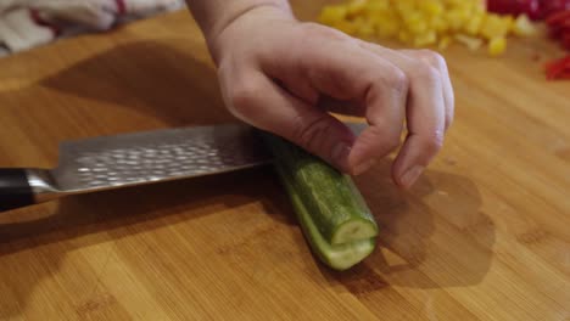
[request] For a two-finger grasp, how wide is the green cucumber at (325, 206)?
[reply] approximately 0.035 m
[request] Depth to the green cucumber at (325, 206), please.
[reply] approximately 0.522 m
